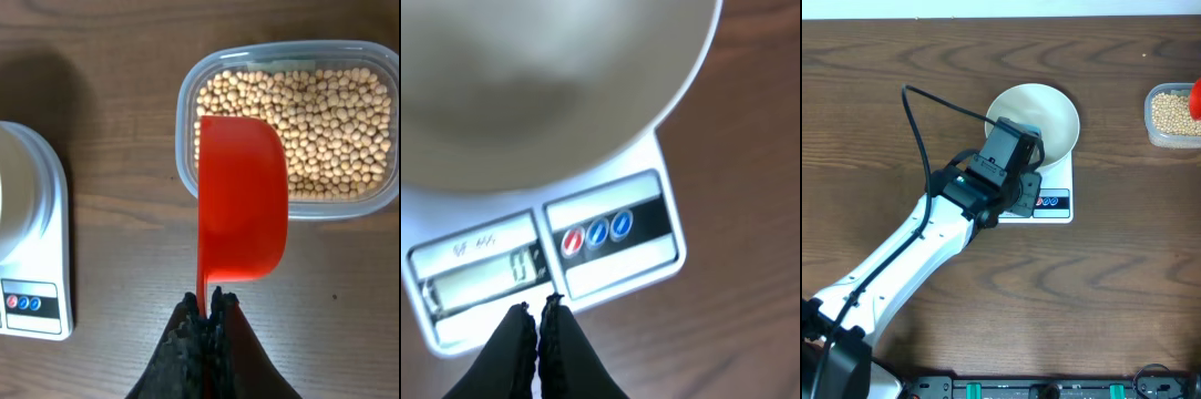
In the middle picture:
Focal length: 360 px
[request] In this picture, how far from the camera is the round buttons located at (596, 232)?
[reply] 19.7 centimeters
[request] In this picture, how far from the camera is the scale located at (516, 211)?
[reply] 18.3 centimeters
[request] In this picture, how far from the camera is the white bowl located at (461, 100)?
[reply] 16.5 centimeters
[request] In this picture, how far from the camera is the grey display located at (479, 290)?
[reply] 17.9 centimeters
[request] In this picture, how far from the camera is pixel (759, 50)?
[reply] 25.4 centimeters
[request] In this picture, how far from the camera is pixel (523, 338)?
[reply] 7.6 centimeters
